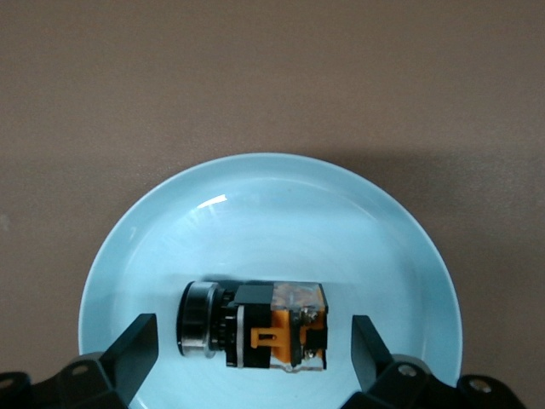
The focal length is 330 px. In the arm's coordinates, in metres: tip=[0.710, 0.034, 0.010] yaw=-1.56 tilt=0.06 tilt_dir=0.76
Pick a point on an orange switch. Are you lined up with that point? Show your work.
Orange switch: pixel (255, 334)
Where the gripper would land: (254, 333)
Error right in the picture ≈ 0.003 m
Error up in the picture ≈ 0.010 m
Picture right, in the arm's axes = (cos(yaw), sin(yaw)) = (cos(-1.56), sin(-1.56)) = (0.011, -1.000)
Picture up, in the arm's axes = (-sin(yaw), cos(yaw)) = (1.000, 0.011)
Move = error right · picture right + error up · picture up = 0.003 · (0.011, -1.000) + 0.010 · (1.000, 0.011) = (0.010, -0.003) m
Goal = tip + move = (0.710, 0.034) + (0.010, -0.003) = (0.720, 0.031) m
Distance to move = √(0.010² + (-0.003)²) = 0.010 m
Lined up (within 0.02 m)? 0.010 < 0.02, so yes
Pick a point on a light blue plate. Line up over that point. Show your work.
Light blue plate: pixel (255, 214)
Where the gripper would land: (254, 333)
Error right in the picture ≈ 0.002 m
Error up in the picture ≈ 0.059 m
Picture right, in the arm's axes = (cos(yaw), sin(yaw)) = (cos(-1.56), sin(-1.56)) = (0.011, -1.000)
Picture up, in the arm's axes = (-sin(yaw), cos(yaw)) = (1.000, 0.011)
Move = error right · picture right + error up · picture up = 0.002 · (0.011, -1.000) + 0.059 · (1.000, 0.011) = (0.059, -0.001) m
Goal = tip + move = (0.710, 0.034) + (0.059, -0.001) = (0.769, 0.033) m
Distance to move = √(0.059² + (-0.001)²) = 0.059 m
Lined up already (within 0.02 m)? 0.059 ≥ 0.02, so no
